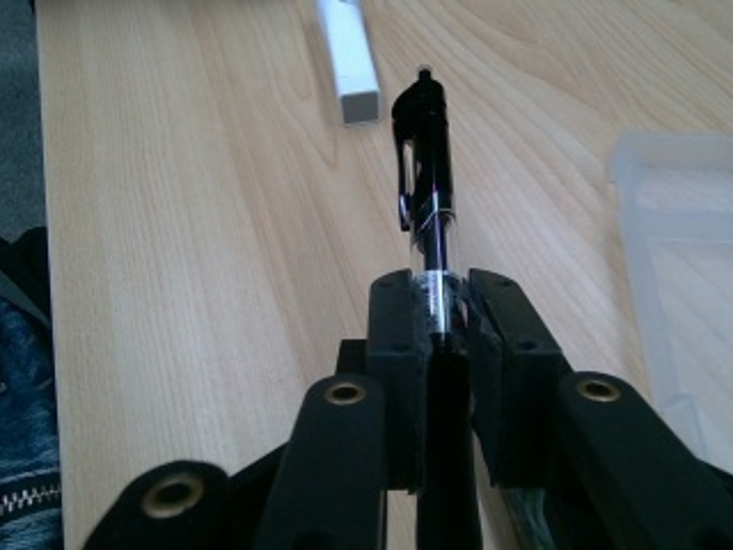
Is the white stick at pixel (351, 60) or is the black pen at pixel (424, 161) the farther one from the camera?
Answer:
The white stick is the more distant one.
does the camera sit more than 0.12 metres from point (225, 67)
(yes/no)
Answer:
Yes
